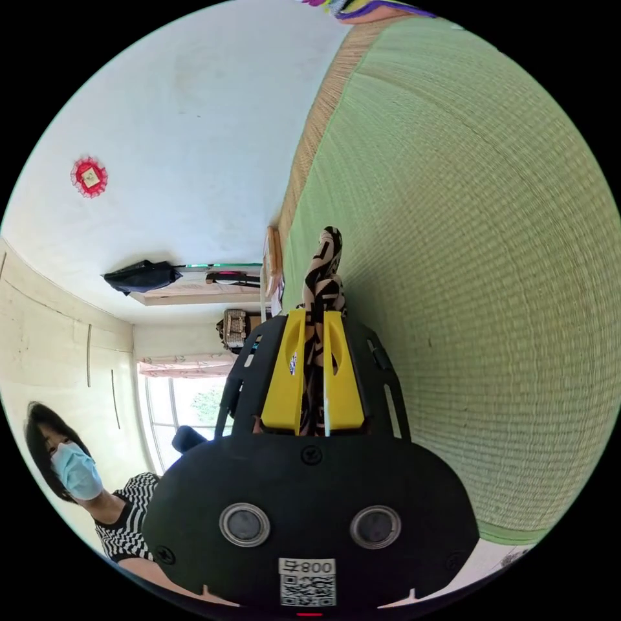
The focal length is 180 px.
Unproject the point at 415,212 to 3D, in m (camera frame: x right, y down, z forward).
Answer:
(0.109, -0.111, 0.156)

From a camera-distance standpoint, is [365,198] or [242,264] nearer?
[365,198]

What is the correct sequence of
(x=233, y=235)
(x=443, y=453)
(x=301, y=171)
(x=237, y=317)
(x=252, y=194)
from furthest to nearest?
(x=237, y=317) > (x=233, y=235) > (x=252, y=194) > (x=301, y=171) > (x=443, y=453)

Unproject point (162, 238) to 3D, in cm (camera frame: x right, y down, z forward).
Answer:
(-106.8, -55.9, 95.2)

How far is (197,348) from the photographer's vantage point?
297.6 centimetres

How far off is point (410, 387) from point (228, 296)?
2549 mm

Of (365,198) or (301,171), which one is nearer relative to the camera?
(365,198)

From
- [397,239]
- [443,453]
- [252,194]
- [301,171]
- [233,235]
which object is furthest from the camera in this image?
[233,235]

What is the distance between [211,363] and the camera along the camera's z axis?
116.96 inches

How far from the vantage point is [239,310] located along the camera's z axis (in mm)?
2632

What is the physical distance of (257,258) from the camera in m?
1.463

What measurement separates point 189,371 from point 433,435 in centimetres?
373.2

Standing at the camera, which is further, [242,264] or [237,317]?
[237,317]

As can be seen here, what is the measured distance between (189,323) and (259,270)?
7.793ft

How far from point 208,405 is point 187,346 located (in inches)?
49.47

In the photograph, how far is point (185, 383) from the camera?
295.6 cm

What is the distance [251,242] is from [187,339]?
107.56 inches

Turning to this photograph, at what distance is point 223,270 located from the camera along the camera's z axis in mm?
1481

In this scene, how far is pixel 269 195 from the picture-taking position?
0.856m

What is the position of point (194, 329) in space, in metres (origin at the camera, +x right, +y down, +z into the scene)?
(-2.249, 0.232, 3.007)

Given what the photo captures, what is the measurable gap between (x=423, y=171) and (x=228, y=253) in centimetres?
148.5

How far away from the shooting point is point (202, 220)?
91.8 centimetres

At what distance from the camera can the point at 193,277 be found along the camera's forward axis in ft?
4.932
